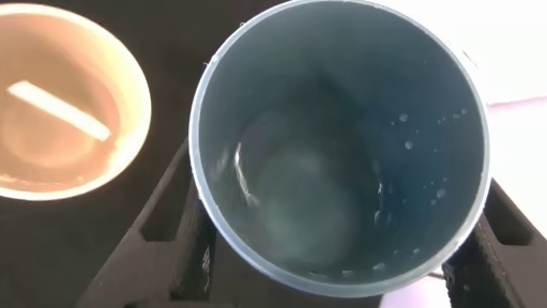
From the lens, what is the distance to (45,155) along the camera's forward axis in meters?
0.23

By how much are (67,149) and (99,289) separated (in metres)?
0.19

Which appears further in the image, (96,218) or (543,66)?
(543,66)

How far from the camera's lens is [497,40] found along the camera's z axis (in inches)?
13.16

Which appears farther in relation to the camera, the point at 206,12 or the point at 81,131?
the point at 206,12

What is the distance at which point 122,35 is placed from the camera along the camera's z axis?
10.33 inches

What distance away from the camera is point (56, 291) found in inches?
9.05

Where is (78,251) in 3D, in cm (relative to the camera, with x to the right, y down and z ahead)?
(-12.8, 6.5, 23.8)

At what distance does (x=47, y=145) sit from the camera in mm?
226

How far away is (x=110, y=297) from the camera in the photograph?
67 millimetres

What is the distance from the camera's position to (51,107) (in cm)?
22.5

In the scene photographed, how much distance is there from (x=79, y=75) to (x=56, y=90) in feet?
0.07

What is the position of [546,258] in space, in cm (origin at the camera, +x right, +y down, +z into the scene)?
(5.9, 2.3, 7.1)

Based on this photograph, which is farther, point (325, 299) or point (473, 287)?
point (325, 299)

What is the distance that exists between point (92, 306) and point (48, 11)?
13.3 centimetres

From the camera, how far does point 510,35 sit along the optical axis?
0.32m

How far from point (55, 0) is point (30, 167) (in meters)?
0.11
